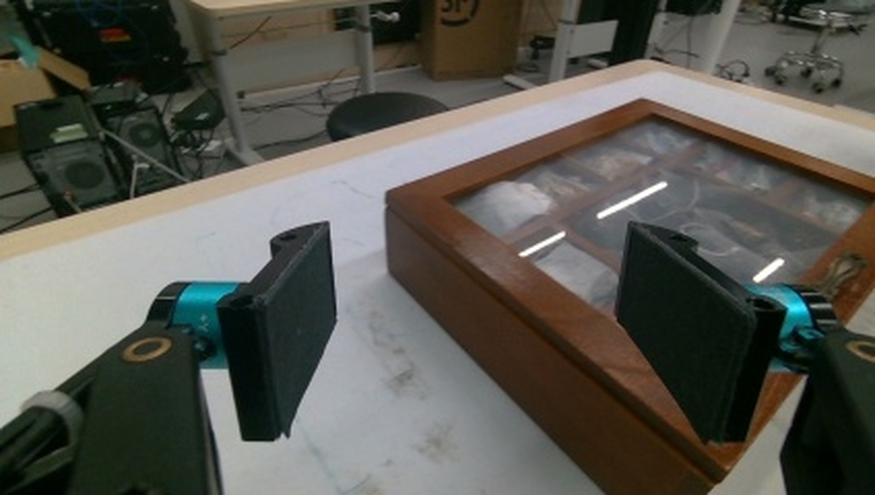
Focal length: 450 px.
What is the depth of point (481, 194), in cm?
26.6
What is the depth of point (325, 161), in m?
0.44
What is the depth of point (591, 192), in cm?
27.5
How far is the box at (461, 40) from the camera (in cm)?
267.1
